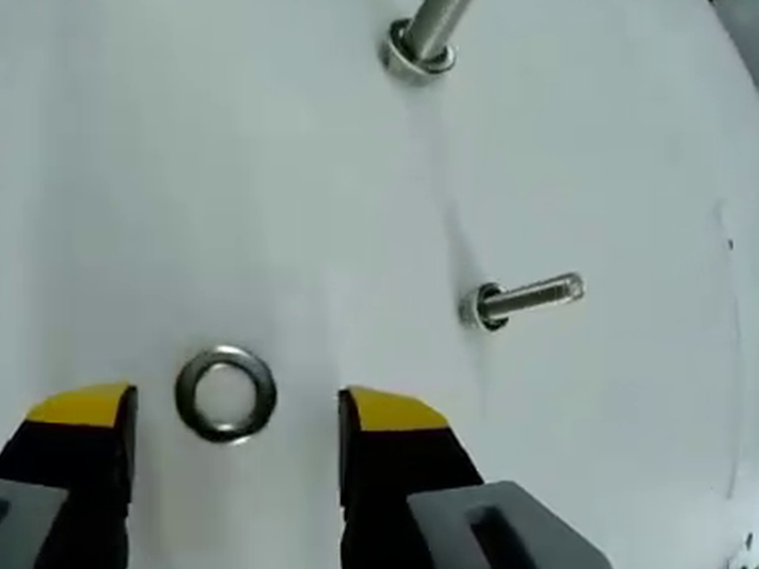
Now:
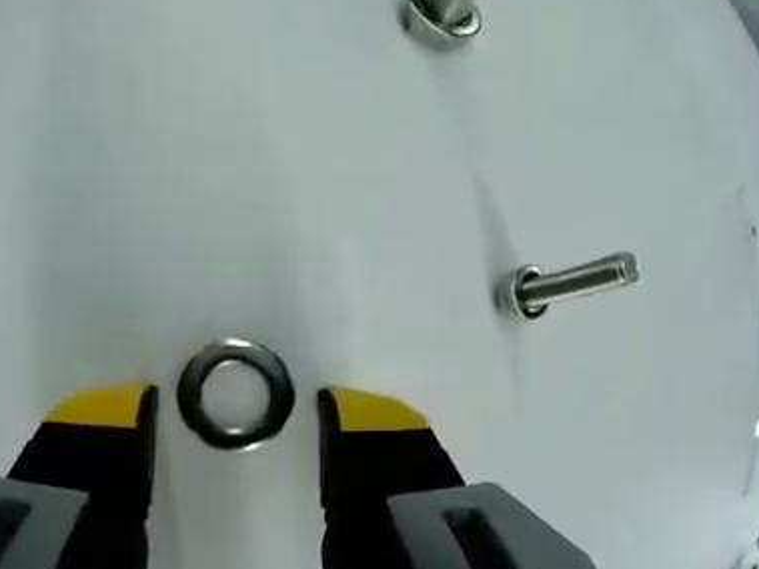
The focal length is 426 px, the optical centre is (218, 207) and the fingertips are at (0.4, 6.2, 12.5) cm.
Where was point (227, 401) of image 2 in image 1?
[218, 401]
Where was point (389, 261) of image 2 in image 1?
[363, 278]
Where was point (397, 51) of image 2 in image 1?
[375, 85]
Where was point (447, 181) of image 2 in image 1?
[418, 206]
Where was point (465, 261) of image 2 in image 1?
[433, 279]
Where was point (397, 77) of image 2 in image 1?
[374, 109]
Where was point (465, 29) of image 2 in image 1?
[440, 64]
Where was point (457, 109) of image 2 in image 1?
[430, 138]
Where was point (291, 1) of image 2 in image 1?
[279, 37]
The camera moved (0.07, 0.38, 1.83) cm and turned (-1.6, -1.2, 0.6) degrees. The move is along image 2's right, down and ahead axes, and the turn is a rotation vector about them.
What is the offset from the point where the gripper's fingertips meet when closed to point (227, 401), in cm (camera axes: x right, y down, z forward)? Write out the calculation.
In image 1: (218, 401)
Lens distortion: small
Without the rotation = (218, 401) rotated by (1.6, 1.2, -0.6) degrees = (229, 387)
Disparity in y = 387 − 401 = -14 px
Pixels from centre = 387 − 207 = 180 px
Depth = (focal length × move down − pixels from centre × move ahead) ÷ disparity = (426 × 0.38 − 180 × 1.83) ÷ (-14) = (161.88 − 329.4) ÷ (-14) = -167.52 ÷ (-14) = 12.0 cm
Right of the camera ≈ 0.3 cm
Down from the camera ≈ 5.9 cm
From the fingertips = (right, down, depth) − fingertips = (0.3, 5.9, 12.0) − (0.4, 6.2, 12.5) = (-0.1, -0.3, -0.5) cm
If I closed now, would that point be between the fingertips? yes
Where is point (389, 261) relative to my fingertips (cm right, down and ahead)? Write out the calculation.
In image 1: (363, 278)
Lens distortion: too large to triangulate
Estimated depth ≈ 13.2 cm
Right of the camera ≈ 5.6 cm
Down from the camera ≈ 1.8 cm
From the fingertips = (right, down, depth) − fingertips = (5.6, 1.8, 13.2) − (0.4, 6.2, 12.5) = (5.2, -4.4, 0.7) cm
If I closed now, would that point be between the fingertips? no
